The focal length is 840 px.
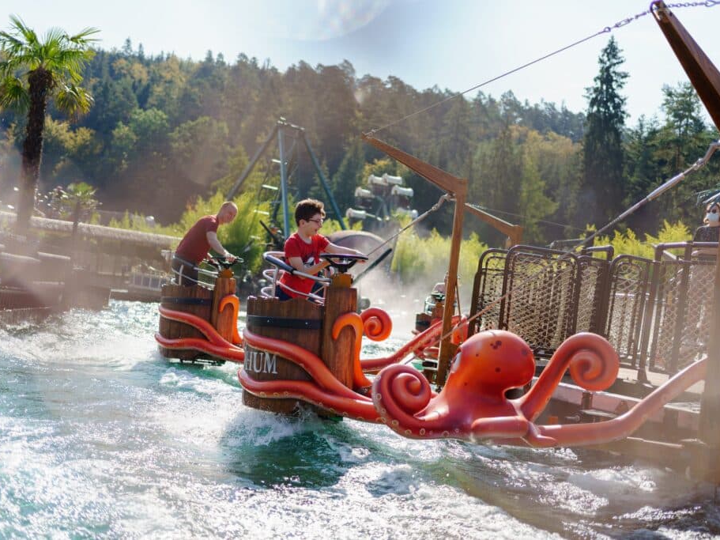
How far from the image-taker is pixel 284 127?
42.6 metres

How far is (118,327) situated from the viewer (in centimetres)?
1746

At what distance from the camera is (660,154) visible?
56.1m

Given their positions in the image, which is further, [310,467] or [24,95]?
[24,95]

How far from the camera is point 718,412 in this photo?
210 inches

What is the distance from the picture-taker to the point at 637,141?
207ft

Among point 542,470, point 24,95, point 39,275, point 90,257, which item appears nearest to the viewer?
point 542,470

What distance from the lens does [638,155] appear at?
6267cm

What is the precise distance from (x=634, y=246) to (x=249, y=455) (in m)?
32.0

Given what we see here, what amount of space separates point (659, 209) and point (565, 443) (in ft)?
168

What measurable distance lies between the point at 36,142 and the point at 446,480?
21.9m

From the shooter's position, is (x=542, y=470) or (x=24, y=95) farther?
(x=24, y=95)

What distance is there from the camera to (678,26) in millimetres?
5188

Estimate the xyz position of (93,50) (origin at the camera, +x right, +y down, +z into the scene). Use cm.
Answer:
(-827, -682, 2619)

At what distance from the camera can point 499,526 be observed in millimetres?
5308

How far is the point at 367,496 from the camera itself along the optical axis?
5793 millimetres

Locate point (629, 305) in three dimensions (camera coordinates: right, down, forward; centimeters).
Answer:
(312, 41, 970)

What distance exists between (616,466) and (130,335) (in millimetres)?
10361

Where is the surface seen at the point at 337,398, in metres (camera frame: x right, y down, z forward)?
(-0.18, 1.01, 6.63)

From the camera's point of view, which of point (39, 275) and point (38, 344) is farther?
point (39, 275)

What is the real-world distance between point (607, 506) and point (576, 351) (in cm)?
195

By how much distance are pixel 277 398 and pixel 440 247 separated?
132ft

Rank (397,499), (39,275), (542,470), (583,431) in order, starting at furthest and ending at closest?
(39,275)
(542,470)
(397,499)
(583,431)
